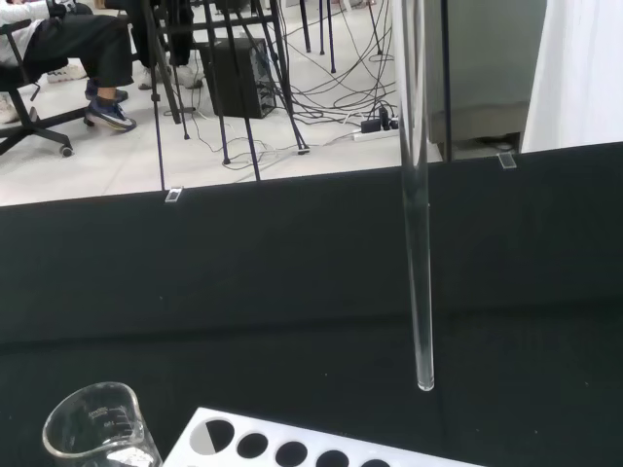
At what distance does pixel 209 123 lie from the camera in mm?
2938

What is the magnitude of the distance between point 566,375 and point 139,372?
40.3 centimetres

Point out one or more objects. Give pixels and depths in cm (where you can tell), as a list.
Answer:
- glass rod (418, 243)
- pale floor (273, 135): 274.2 cm

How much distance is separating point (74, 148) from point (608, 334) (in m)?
2.744

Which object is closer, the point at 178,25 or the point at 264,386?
the point at 264,386

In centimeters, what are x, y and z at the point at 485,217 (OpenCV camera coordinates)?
(21.6, -2.2, 75.5)

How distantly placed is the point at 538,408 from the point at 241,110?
8.226 ft

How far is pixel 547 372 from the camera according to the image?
1.760 feet

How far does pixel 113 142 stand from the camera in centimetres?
285.7

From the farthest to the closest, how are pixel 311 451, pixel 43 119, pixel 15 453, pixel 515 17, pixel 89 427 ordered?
pixel 43 119, pixel 515 17, pixel 15 453, pixel 89 427, pixel 311 451

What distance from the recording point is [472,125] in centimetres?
203.8

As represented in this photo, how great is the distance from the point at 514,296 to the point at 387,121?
2119 mm

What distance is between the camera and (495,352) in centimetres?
56.3

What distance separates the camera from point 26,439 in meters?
0.544

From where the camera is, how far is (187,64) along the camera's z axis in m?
3.345

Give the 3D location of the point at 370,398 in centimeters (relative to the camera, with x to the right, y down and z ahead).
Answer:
(5.0, 14.8, 53.5)

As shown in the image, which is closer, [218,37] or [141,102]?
[218,37]

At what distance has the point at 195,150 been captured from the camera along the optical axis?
268.4 centimetres
